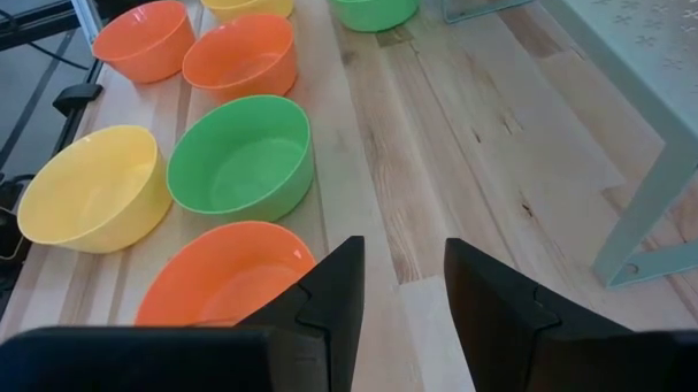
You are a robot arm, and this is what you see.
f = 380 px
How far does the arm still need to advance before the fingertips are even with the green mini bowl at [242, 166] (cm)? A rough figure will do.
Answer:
23
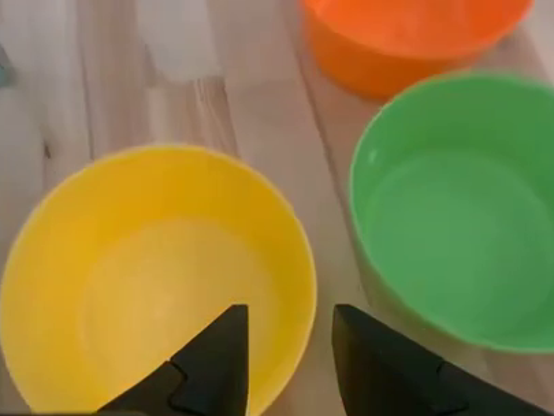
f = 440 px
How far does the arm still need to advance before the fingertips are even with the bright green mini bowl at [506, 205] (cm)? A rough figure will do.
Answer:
11
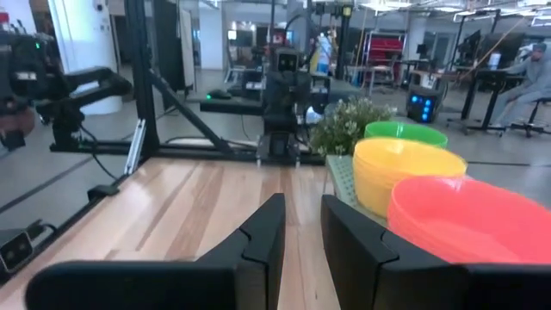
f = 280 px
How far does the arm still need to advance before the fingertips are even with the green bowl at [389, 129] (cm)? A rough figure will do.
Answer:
37
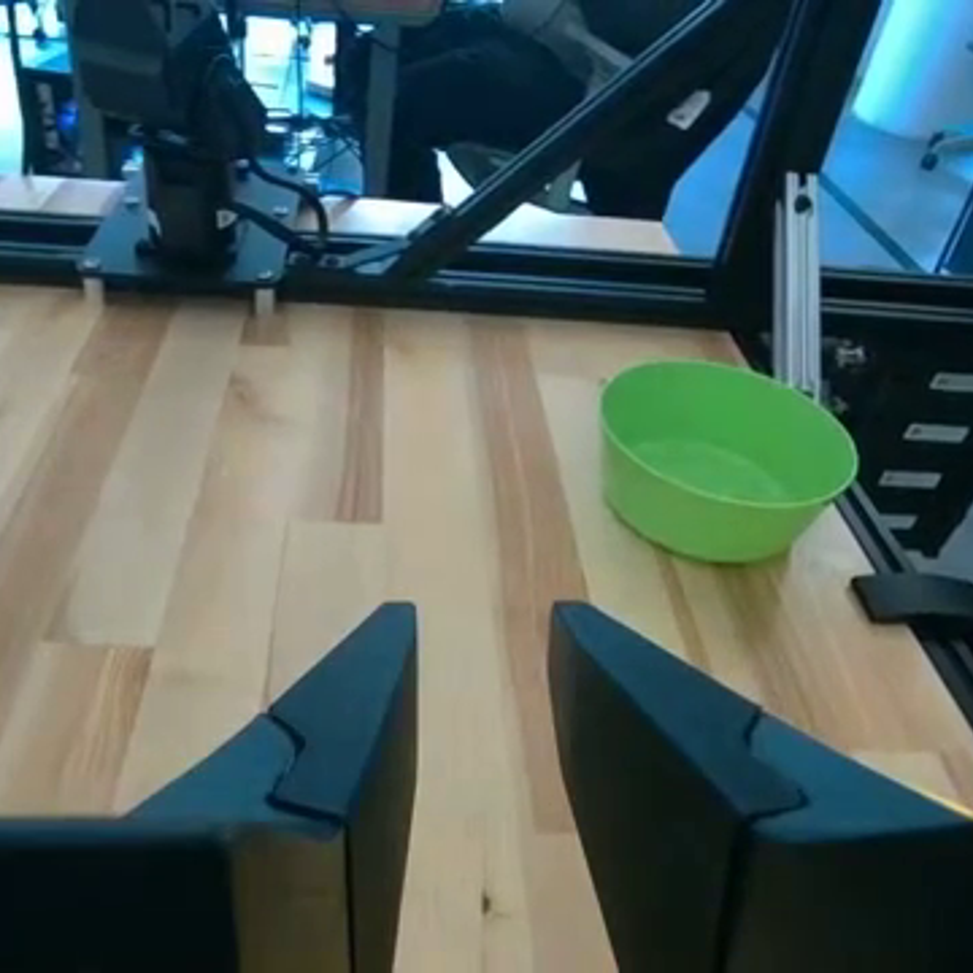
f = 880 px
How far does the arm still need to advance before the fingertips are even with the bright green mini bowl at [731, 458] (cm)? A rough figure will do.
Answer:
35
